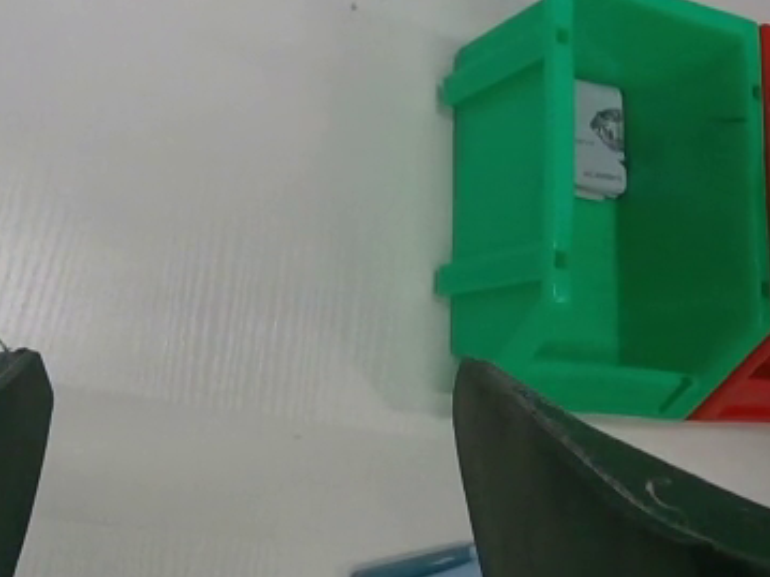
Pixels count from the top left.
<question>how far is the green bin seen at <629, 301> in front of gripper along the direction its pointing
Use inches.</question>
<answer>Approx. 6.7 in</answer>
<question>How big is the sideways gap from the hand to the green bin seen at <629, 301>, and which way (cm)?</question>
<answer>17.8 cm to the right</answer>
